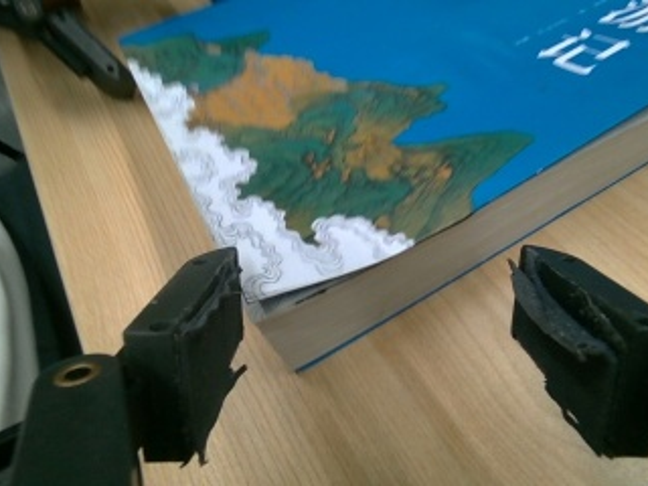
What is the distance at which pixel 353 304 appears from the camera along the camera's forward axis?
0.125m

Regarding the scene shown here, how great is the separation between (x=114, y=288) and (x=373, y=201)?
103 millimetres

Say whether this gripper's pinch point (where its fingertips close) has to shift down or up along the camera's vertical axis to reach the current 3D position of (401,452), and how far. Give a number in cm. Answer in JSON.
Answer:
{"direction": "down", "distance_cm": 5.3}

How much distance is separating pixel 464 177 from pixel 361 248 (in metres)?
0.039

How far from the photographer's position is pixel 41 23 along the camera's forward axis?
20.4 cm

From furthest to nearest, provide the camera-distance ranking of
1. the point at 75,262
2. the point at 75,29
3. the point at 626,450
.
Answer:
the point at 75,29 → the point at 75,262 → the point at 626,450

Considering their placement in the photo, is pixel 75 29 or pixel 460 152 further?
pixel 75 29

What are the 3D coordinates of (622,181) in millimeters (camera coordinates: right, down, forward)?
(117, -24, 167)

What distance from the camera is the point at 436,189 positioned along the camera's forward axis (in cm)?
12.6

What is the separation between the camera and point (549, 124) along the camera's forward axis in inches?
5.42

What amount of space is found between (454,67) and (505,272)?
0.078m

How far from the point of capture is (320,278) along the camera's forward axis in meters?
0.112

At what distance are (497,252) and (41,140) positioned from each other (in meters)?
0.212

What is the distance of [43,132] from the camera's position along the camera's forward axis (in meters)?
0.219

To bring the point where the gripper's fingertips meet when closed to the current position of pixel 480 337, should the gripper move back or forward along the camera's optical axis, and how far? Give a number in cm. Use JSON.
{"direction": "forward", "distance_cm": 2.7}

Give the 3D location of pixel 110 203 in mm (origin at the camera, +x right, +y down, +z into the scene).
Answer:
(-89, -17, 188)

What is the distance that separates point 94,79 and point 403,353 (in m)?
0.197

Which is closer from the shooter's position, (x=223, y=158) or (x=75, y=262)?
(x=223, y=158)

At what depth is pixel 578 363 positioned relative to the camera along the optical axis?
0.070 meters

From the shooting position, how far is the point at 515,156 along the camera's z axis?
0.130m

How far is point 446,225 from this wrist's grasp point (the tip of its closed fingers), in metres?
0.024

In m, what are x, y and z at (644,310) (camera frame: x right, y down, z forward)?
(0.048, 0.010, 0.064)

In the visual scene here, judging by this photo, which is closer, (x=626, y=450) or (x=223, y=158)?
(x=626, y=450)

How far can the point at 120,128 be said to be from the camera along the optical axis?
0.215 m

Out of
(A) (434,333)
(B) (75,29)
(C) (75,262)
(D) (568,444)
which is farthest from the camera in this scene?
(B) (75,29)

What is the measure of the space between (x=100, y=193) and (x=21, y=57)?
135 millimetres

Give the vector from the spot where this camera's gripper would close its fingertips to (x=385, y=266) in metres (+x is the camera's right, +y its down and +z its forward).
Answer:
(0.003, 0.000, 0.006)
